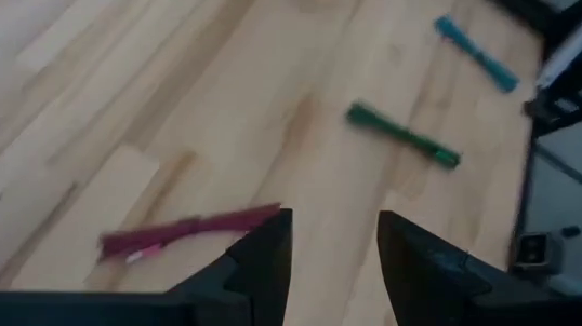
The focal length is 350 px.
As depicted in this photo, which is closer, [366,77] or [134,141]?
[134,141]

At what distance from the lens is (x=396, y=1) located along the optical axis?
1.723ft

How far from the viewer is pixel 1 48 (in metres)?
0.332

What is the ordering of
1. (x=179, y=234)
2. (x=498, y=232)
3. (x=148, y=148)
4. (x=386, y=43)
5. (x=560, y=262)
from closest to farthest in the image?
(x=179, y=234) → (x=148, y=148) → (x=560, y=262) → (x=498, y=232) → (x=386, y=43)

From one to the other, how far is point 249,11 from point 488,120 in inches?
14.79

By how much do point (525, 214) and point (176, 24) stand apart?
0.518 meters

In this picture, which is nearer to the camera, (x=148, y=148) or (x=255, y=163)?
(x=148, y=148)

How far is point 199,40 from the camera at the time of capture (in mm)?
398

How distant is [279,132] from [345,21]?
20.1cm

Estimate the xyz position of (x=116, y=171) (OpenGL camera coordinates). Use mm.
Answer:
(-160, -8, -329)

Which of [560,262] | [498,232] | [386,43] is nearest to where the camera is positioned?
[560,262]

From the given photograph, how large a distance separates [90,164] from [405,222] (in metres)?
0.315

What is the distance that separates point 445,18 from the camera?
1.764 feet

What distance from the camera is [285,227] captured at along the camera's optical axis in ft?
0.300

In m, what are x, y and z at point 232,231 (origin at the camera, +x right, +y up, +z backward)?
(-0.057, -0.067, -0.340)

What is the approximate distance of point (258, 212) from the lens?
35.1 cm

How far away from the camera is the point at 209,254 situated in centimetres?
33.0

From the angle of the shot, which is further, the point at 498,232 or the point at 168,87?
the point at 498,232

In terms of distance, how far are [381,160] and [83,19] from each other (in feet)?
1.167

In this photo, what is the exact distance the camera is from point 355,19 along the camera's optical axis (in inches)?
19.11

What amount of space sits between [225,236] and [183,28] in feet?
0.771

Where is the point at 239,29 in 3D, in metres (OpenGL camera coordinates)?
(-0.060, 0.158, -0.420)

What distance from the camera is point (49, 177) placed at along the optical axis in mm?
310
